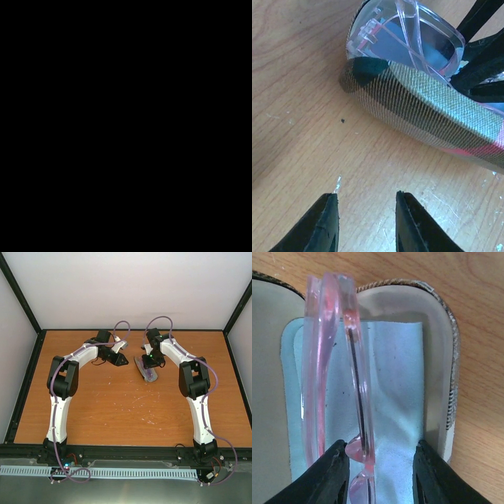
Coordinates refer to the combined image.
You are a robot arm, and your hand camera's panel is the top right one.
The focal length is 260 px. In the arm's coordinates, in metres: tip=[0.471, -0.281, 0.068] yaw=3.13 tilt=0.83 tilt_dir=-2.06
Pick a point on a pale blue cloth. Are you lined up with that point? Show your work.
Pale blue cloth: at (435, 57)
Where the gripper would land if lowered vertically: (322, 202)
Offset right in the image ~ 0.045 m
Offset up in the image ~ 0.076 m
Image right, in the arm's axes = (cos(yaw), sin(yaw)) = (cos(3.13), sin(3.13)) = (-1.000, 0.012)
Image up, in the arm's axes = (-sin(yaw), cos(yaw)) = (-0.012, -1.000)
Move = offset right * image right + offset up * image up = 0.045 * (-1.000, 0.012) + 0.076 * (-0.012, -1.000) = (-0.046, -0.075) m
Target = tip + move = (0.471, -0.281) + (-0.046, -0.075) = (0.425, -0.356) m
Length of the move = sqrt((-0.046)**2 + (-0.075)**2) = 0.088 m
Lined up (within 0.02 m)? 0.088 >= 0.02, so no
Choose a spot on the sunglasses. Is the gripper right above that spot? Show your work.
Sunglasses: at (408, 18)
Where the gripper would land if lowered vertically: (322, 202)
Offset right in the image ~ 0.025 m
Offset up in the image ~ 0.091 m
Image right, in the arm's axes = (cos(yaw), sin(yaw)) = (cos(3.13), sin(3.13)) = (-1.000, 0.012)
Image up, in the arm's axes = (-sin(yaw), cos(yaw)) = (-0.012, -1.000)
Move = offset right * image right + offset up * image up = 0.025 * (-1.000, 0.012) + 0.091 * (-0.012, -1.000) = (-0.026, -0.091) m
Target = tip + move = (0.471, -0.281) + (-0.026, -0.091) = (0.445, -0.372) m
Length of the move = sqrt((-0.026)**2 + (-0.091)**2) = 0.095 m
Lined up (within 0.02 m)? 0.095 >= 0.02, so no
